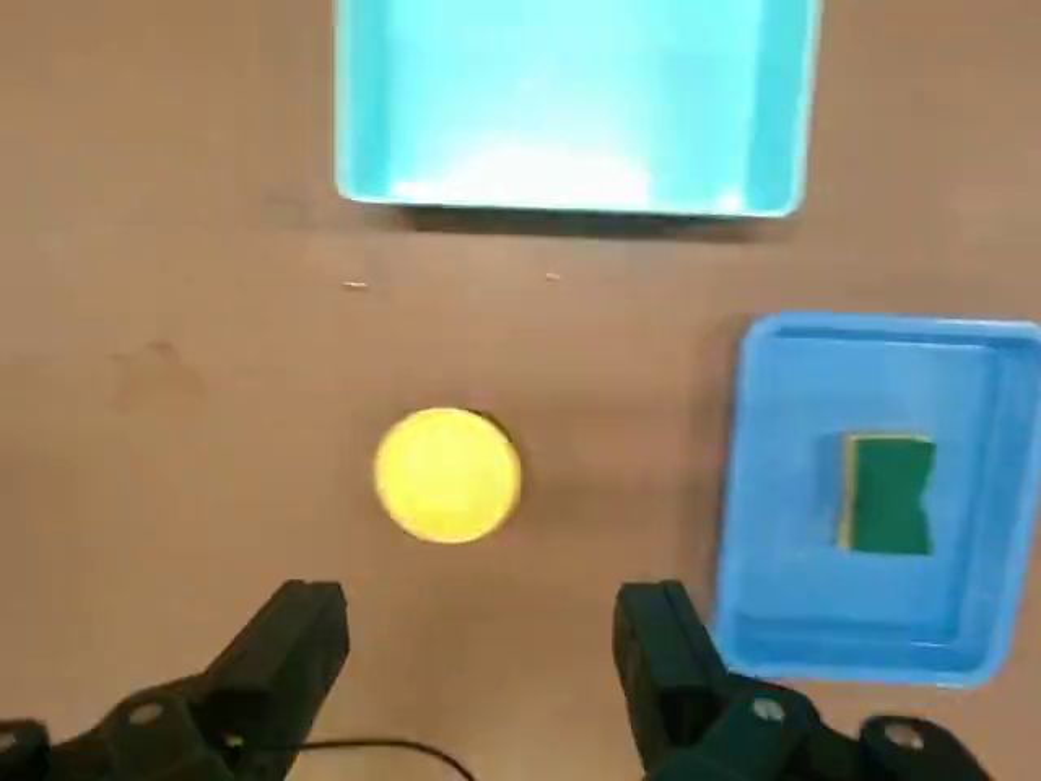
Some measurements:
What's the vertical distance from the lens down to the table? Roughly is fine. 556 mm
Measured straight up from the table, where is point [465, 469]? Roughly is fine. 29 mm
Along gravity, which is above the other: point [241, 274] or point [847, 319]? Point [847, 319]
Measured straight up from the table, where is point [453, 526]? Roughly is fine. 37 mm
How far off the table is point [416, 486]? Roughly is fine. 29 mm
